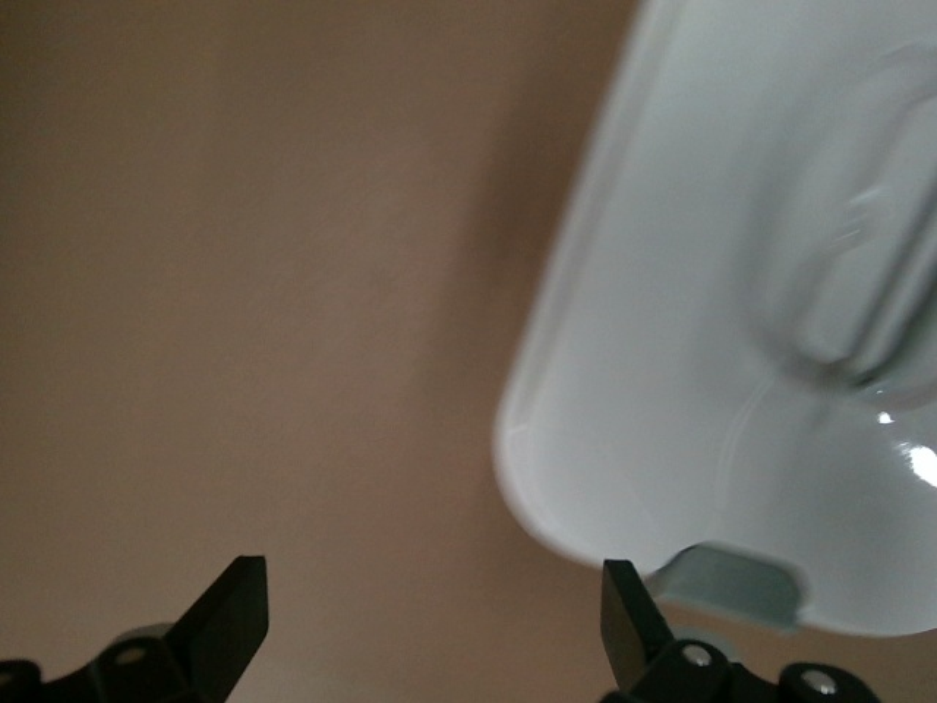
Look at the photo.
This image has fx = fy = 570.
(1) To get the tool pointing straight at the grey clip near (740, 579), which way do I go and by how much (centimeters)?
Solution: 12.5 cm right, 3.9 cm down
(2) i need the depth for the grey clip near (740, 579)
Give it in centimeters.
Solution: around 24.1 cm
